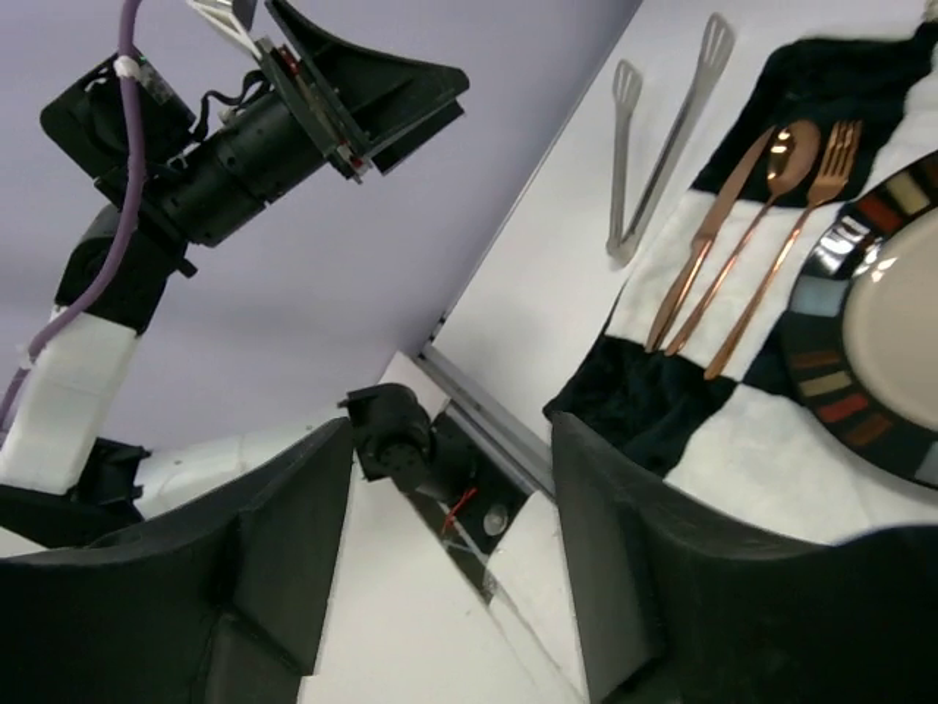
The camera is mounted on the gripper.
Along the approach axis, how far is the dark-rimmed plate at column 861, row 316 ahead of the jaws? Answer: approx. 170 mm
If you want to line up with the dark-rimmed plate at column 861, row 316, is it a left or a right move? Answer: right
